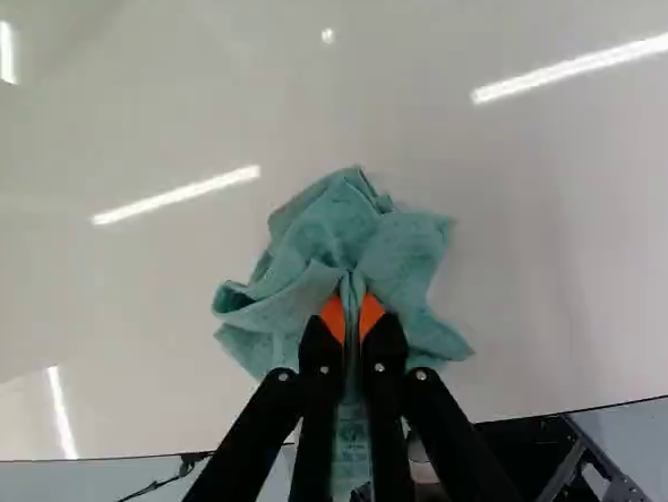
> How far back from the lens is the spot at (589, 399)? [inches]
6.5 inches
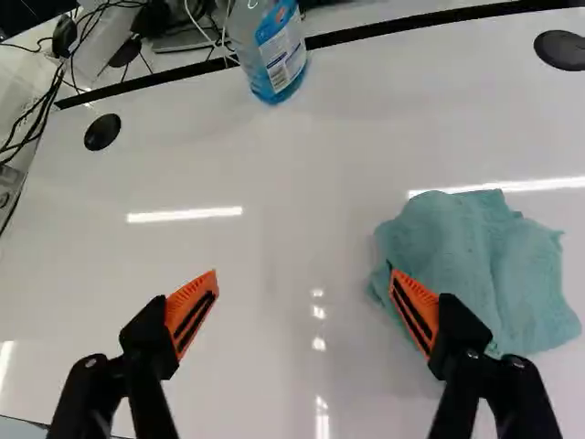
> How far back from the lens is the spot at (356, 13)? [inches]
15.2 inches
